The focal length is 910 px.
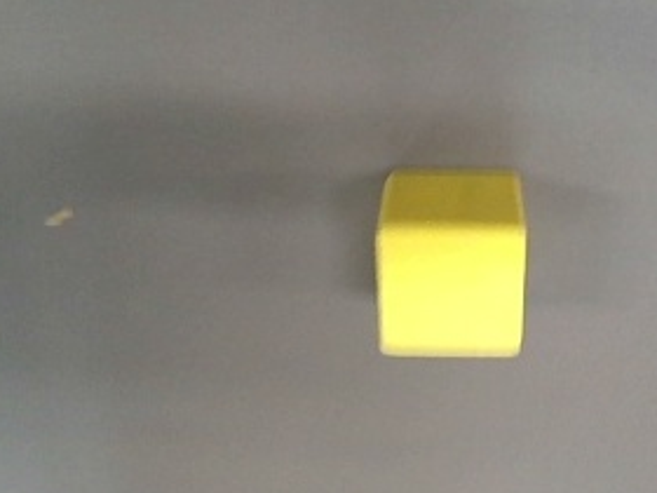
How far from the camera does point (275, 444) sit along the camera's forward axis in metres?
0.420

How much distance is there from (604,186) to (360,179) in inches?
3.66

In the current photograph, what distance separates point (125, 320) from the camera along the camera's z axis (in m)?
0.398

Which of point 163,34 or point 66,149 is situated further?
point 66,149

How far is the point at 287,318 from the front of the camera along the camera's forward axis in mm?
386

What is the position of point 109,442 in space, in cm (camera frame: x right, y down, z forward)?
(-10.2, 9.2, 43.3)

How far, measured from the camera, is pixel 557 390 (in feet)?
1.260

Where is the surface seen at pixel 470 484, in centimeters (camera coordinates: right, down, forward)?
(6.6, 11.0, 41.5)

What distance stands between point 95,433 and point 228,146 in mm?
163

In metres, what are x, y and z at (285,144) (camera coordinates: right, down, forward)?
(-0.016, -0.039, 0.348)

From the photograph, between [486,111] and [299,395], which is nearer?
[486,111]

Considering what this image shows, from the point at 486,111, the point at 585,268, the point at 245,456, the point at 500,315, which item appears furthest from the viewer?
the point at 245,456

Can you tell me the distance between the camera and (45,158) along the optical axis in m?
0.366

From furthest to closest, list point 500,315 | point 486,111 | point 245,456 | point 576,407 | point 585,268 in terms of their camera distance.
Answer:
1. point 245,456
2. point 576,407
3. point 585,268
4. point 486,111
5. point 500,315

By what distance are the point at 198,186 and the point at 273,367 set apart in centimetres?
8.8

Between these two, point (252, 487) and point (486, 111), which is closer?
point (486, 111)

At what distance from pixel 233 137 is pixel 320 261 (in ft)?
0.201

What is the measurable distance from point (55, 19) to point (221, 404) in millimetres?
178

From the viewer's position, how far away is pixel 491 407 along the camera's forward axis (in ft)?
1.289

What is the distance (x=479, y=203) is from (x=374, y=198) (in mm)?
52

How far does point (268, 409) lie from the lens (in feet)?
1.347

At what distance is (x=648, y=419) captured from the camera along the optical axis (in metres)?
0.384

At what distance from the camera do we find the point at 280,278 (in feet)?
1.236
